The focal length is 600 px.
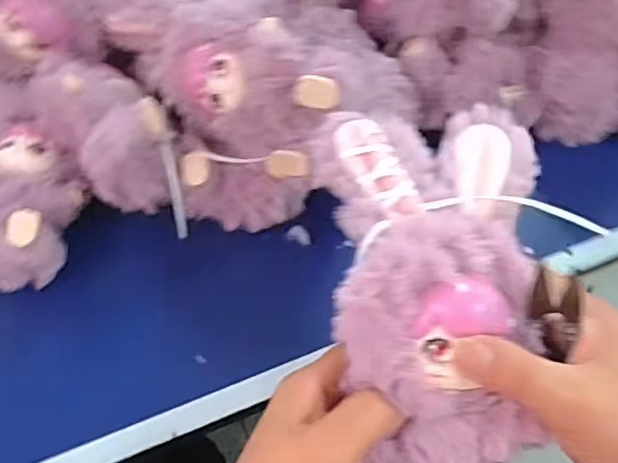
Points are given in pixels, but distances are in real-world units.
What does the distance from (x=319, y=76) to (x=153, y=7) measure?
0.494ft

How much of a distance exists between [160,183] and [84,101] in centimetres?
7.6

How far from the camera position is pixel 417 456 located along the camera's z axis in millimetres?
279

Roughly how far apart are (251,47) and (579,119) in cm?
27.4

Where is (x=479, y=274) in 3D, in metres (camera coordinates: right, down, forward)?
(0.079, 0.020, 0.273)

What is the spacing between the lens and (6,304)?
0.48 meters

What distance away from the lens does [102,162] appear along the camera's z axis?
0.42 metres

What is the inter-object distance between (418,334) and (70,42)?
1.196 feet

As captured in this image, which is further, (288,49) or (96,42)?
(96,42)

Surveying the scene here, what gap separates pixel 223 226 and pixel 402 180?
19.8cm

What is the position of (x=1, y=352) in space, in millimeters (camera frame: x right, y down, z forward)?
(-241, 96, 476)

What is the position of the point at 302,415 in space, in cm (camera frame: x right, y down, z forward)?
(-0.2, 9.0, 28.7)

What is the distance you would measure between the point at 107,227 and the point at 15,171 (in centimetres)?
7.6

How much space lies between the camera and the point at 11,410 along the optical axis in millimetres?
480

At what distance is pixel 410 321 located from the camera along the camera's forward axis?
0.880 ft

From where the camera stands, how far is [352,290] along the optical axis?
11.11 inches

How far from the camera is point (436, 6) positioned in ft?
1.47

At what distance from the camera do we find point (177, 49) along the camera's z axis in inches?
16.98

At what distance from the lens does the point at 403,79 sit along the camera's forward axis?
1.546ft
